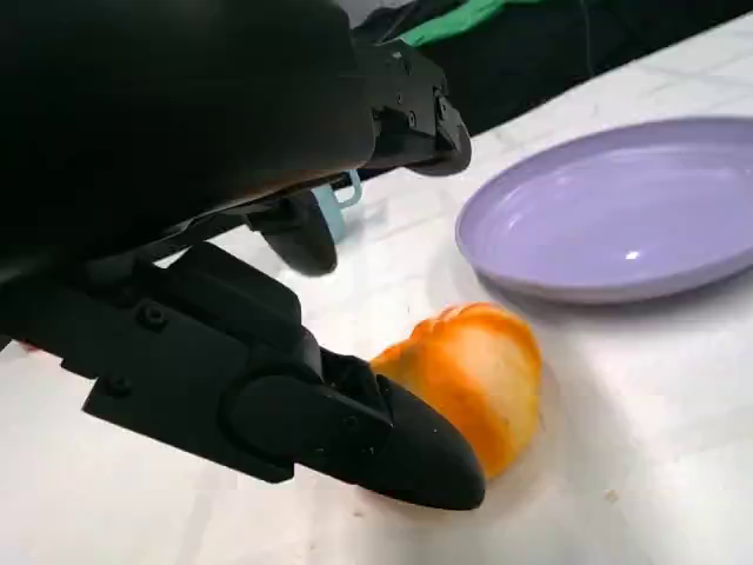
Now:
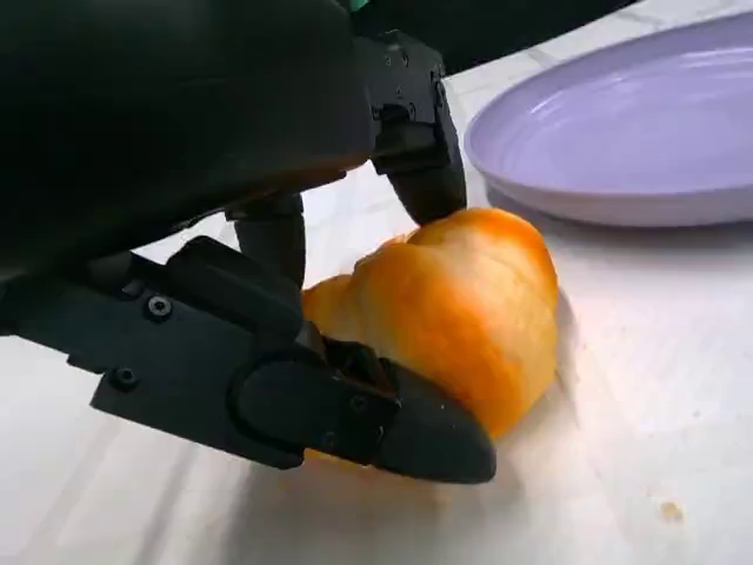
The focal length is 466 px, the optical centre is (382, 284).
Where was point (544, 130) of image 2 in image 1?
[514, 220]
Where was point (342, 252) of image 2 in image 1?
[364, 333]
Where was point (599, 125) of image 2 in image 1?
[557, 217]
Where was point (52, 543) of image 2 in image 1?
out of view
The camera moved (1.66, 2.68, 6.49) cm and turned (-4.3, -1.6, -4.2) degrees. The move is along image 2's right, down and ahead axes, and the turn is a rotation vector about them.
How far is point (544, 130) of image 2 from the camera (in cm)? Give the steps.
In image 1: (514, 220)
Lens distortion: small
With the camera's turn undone = (514, 220) rotated by (4.3, 1.6, 4.2) degrees = (536, 194)
Parallax in y = 194 - 130 = 64 px
Pixels from centre = 194 - 284 = -90 px
Depth = (focal length × move down - pixels from centre × move ahead) / parallax = (466 × 2.68 - (-90) × 6.49) / 64 = (1248.88 - (-584.1)) / 64 = 1832.98 / 64 = 28.6 cm
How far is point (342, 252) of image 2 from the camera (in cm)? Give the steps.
In image 1: (364, 333)
Lens distortion: small
With the camera's turn undone = (364, 333) rotated by (4.3, 1.6, 4.2) degrees = (375, 297)
Parallax in y = 297 - 252 = 45 px
Pixels from centre = 297 - 284 = 13 px
Depth = (focal length × move down - pixels from centre × move ahead) / parallax = (466 × 2.68 - 13 × 6.49) / 45 = (1248.88 - 84.37) / 45 = 1164.51 / 45 = 25.9 cm
